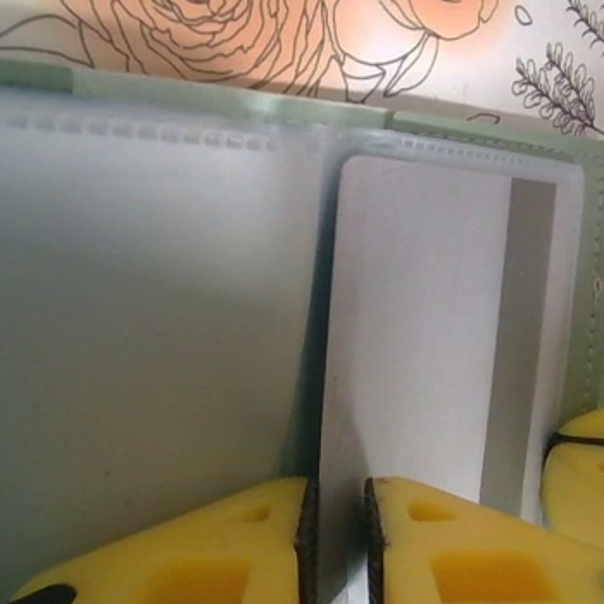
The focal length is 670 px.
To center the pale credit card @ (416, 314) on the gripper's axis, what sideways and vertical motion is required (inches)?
Right by 0.5 inches, up by 0.8 inches.

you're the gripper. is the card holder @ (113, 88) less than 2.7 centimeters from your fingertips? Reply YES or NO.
NO.

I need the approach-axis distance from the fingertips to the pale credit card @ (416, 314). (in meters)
Approximately 0.019 meters.

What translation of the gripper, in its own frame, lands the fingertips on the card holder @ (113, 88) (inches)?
Left by 1.0 inches, up by 2.2 inches, forward by 0.2 inches.

